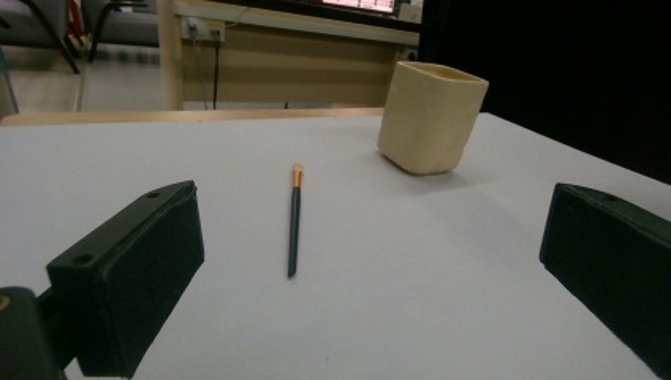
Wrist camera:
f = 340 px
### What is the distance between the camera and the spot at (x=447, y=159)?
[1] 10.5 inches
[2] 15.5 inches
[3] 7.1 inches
[2]

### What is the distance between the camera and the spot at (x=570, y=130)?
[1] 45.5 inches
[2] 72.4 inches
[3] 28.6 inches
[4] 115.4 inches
[1]

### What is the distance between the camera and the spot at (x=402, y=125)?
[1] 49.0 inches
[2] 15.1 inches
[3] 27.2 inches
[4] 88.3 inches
[2]

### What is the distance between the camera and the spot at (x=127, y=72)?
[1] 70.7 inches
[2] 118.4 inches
[2]

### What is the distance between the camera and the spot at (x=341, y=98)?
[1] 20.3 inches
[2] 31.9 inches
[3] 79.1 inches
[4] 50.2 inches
[3]

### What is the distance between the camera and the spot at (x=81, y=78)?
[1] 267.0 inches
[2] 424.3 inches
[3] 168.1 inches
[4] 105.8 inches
[4]

